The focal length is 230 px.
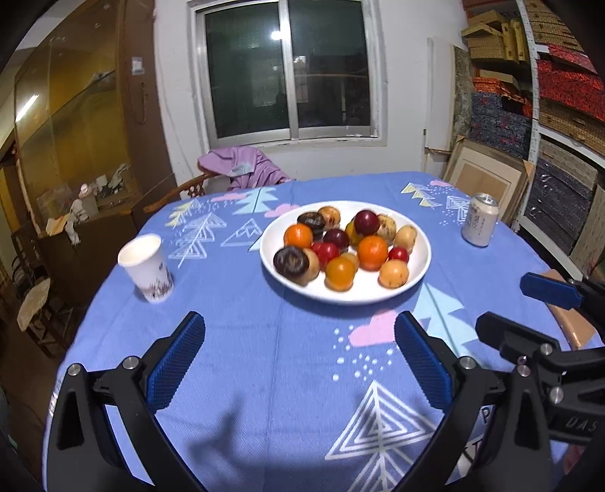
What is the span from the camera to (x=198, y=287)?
32.5 cm

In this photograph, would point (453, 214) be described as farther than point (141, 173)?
No

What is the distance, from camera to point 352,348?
0.758 ft

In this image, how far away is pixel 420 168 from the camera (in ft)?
4.639

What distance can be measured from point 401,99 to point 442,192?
102.3 centimetres

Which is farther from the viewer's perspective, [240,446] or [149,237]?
[149,237]

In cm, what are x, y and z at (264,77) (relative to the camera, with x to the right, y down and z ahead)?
(-21.8, -107.1, 114.9)

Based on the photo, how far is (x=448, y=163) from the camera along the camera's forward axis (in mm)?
1349

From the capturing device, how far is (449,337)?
22.0 centimetres

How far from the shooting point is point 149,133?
959mm

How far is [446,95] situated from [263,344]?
5.631 feet

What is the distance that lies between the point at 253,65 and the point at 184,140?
640 mm

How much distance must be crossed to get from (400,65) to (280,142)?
37.27 inches

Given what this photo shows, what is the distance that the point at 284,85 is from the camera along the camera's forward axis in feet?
3.886

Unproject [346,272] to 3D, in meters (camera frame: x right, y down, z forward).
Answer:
(0.057, 0.028, 0.278)

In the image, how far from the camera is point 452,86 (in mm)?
1007

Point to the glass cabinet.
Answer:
[81,113]

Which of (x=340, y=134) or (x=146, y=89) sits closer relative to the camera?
(x=146, y=89)
